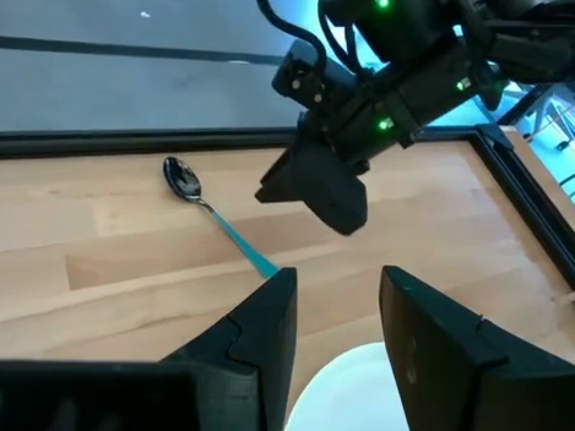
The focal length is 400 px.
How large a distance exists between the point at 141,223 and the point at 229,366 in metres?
0.356

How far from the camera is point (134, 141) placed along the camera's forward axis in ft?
1.374

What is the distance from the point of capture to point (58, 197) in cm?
36.9

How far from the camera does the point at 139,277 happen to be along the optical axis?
358mm

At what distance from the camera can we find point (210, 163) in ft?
1.503

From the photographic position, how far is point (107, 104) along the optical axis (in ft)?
4.758

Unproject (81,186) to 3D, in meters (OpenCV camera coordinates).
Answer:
(-0.199, -0.028, 0.384)

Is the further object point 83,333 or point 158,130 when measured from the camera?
point 158,130

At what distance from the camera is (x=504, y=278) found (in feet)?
1.810

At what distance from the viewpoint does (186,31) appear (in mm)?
1848

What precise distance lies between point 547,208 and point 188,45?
1621 mm

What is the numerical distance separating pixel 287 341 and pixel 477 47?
235mm

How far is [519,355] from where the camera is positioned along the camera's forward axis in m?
0.059

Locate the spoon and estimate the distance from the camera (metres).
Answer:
(216, 212), 0.427 metres

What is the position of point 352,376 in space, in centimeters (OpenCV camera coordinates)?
(6.2, 15.3, 37.4)

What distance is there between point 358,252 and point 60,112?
4.262 feet

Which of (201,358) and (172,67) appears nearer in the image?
(201,358)

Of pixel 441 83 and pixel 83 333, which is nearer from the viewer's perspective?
pixel 441 83
